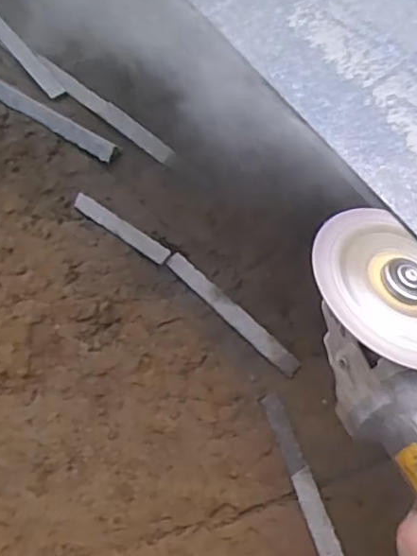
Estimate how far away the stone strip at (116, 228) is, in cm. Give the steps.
Endpoints: (75, 199), (167, 259)
Actual span ≈ 11.3 cm
Span in the image = √((167 - 75)² + (259 - 199)²) = 110 px
Focal length ≈ 600 px
Distance = focal length · actual span / span in the image = 600 · 11.3 / 110 = 61.6 cm
